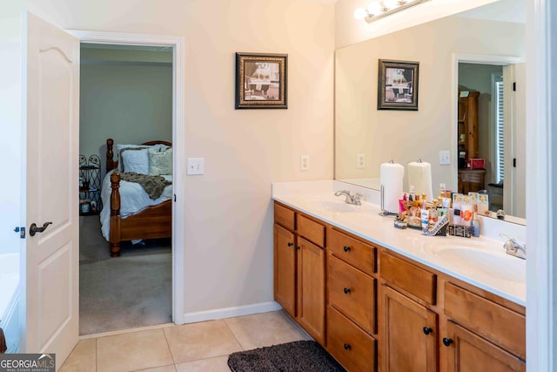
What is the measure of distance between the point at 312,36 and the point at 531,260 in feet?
8.77

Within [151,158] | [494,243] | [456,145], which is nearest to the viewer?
[494,243]

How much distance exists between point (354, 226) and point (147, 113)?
5.86 meters

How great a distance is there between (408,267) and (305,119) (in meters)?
1.79

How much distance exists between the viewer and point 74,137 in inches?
106

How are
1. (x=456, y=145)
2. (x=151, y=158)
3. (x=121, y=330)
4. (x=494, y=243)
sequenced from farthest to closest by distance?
(x=151, y=158) > (x=121, y=330) > (x=456, y=145) > (x=494, y=243)

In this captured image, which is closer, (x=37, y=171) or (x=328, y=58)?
(x=37, y=171)

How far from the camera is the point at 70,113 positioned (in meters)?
2.64

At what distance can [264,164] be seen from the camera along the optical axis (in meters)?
3.26

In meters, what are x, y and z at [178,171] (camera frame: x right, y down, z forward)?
(-0.69, -0.10, 3.03)

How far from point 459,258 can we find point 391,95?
138cm

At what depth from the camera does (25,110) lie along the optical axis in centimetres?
209

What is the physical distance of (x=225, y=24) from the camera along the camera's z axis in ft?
10.1

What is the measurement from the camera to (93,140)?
708 cm

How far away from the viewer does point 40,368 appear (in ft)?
7.45

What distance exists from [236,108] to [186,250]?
3.51 ft

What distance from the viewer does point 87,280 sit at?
4105mm

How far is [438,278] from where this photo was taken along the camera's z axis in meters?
1.65

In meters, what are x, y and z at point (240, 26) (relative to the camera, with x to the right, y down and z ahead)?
(-0.27, -1.13, 3.13)

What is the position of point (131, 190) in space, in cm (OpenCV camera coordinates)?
(-169, 5, 506)

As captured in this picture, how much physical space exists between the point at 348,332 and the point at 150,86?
6.14 m

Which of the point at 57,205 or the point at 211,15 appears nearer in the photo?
the point at 57,205
